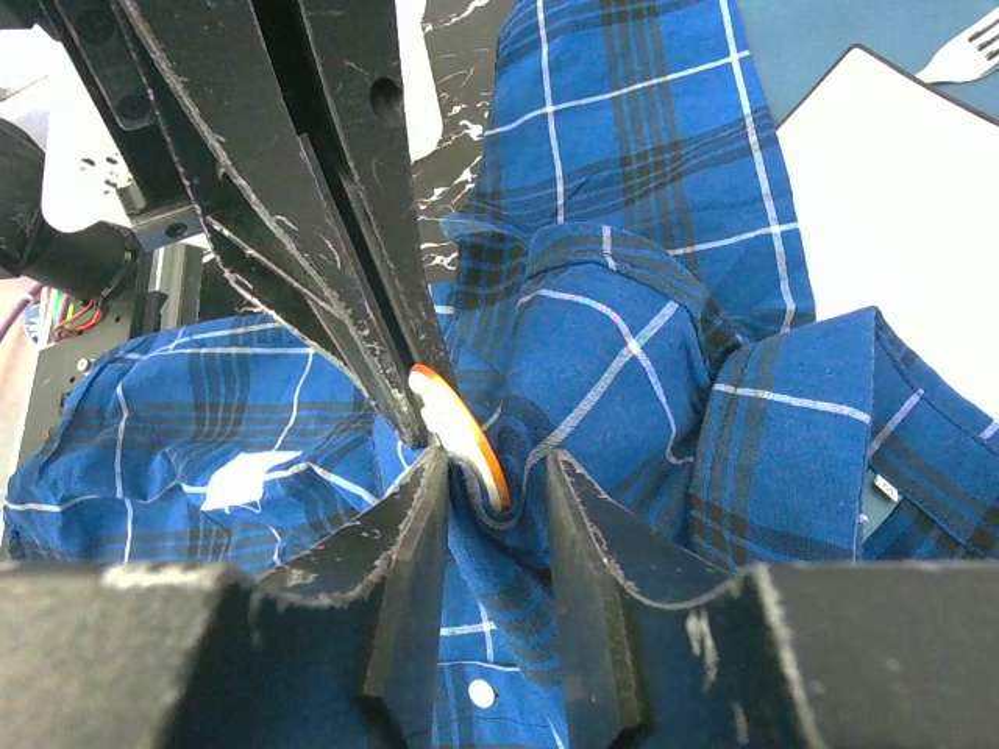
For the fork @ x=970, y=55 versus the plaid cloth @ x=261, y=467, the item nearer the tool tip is the plaid cloth.
